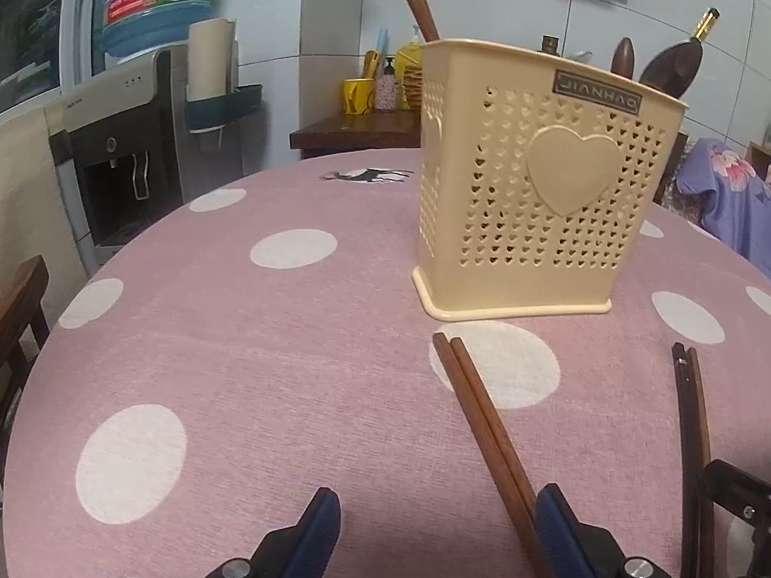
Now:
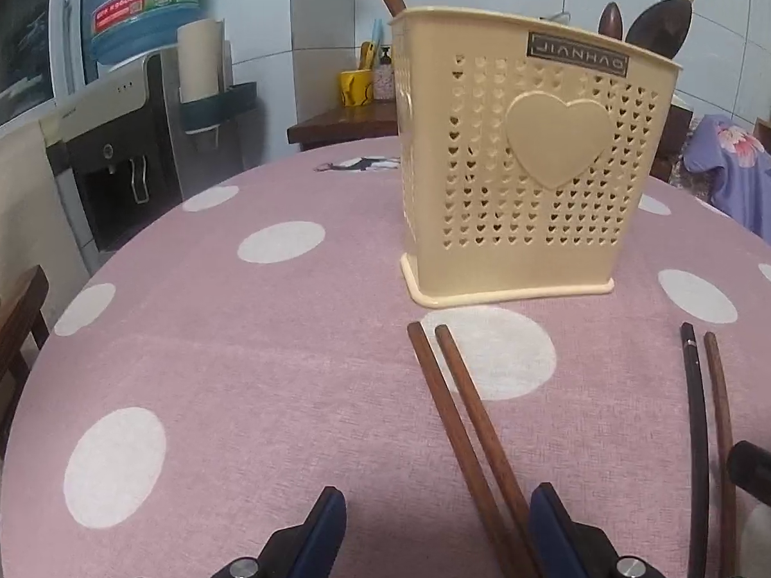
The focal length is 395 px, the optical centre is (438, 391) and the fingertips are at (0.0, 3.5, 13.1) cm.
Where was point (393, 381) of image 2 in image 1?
[412, 388]
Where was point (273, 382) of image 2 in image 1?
[295, 385]
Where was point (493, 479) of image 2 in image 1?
[511, 480]
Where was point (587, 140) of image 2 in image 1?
[598, 172]
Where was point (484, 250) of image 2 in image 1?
[496, 269]
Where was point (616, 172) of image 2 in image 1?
[621, 202]
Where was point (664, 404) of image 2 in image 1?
[657, 417]
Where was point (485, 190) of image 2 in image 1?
[503, 214]
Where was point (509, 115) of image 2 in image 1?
[531, 146]
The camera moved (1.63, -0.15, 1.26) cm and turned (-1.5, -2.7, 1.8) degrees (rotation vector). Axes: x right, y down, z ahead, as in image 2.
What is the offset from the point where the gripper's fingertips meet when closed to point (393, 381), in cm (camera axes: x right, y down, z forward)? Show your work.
Same point in image 1: (412, 388)
Lens distortion: small
Corrected for the turn = (412, 388) rotated by (1.5, 2.7, -1.8) degrees = (430, 378)
Disparity in x = 430 - 393 = 37 px
Pixels from centre = 430 - 438 = -8 px
Depth = (focal length * move right - pixels from centre * move ahead) / disparity = (395 * 1.63 - (-8) * 1.26) / 37 = (643.85 - (-10.08)) / 37 = 653.93 / 37 = 17.7 cm
Right of the camera = (x - centre x) * depth / focal length = (393 - 438) * 17.7 / 395 = -2.0 cm
Down from the camera = (y - centre y) * depth / focal length = (381 - 391) * 17.7 / 395 = -0.4 cm
Offset = (right, down, depth) - fingertips = (-2.0, -0.4, 17.7) - (0.0, 3.5, 13.1) = (-2.0, -3.9, 4.6) cm
Between the fingers? no
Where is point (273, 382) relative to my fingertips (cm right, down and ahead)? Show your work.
Same point in image 1: (295, 385)
Lens distortion: too large to triangulate
Depth ~ 17.3 cm
Right of the camera ~ -7.7 cm
Down from the camera ~ -0.4 cm
Offset = (right, down, depth) - fingertips = (-7.7, -0.4, 17.3) - (0.0, 3.5, 13.1) = (-7.7, -3.9, 4.2) cm
Between the fingers? no
